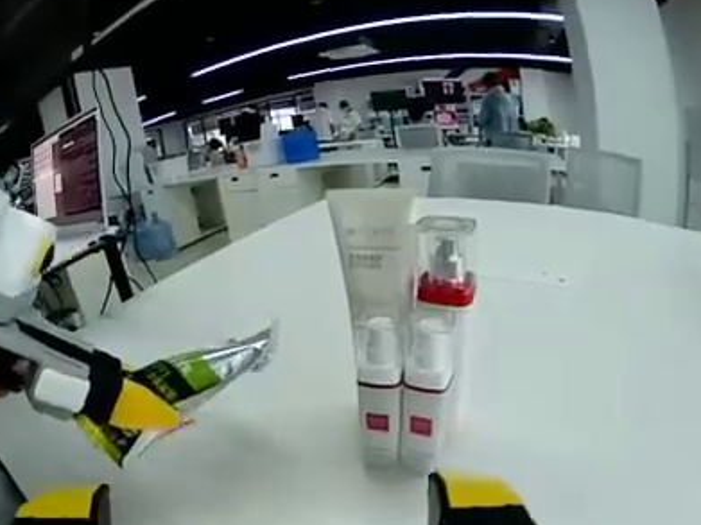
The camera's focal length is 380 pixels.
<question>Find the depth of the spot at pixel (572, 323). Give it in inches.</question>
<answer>16.3 inches.</answer>
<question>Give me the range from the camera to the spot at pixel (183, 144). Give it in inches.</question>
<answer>201.6 inches.</answer>
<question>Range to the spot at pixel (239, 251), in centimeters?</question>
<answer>81.4 centimeters.</answer>
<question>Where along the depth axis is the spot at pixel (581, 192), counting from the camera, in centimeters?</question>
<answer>160.1 centimeters.</answer>
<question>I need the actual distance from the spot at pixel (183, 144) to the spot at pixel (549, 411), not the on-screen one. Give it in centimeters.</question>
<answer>583.7 centimeters.</answer>
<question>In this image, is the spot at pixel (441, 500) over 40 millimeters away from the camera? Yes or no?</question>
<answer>Yes.</answer>
